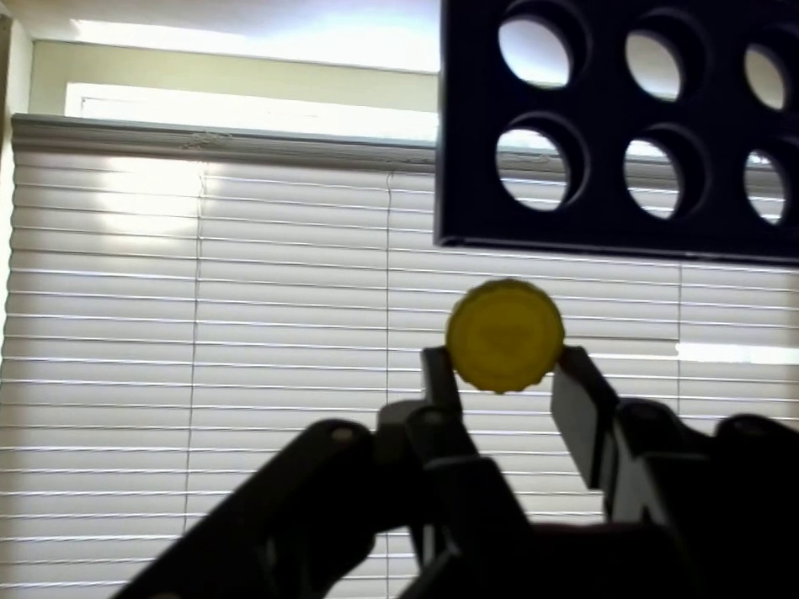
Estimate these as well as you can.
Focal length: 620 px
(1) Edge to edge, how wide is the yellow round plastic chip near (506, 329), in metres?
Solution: My estimate is 0.03 metres.
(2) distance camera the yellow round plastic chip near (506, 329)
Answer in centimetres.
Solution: Depth: 16 centimetres.
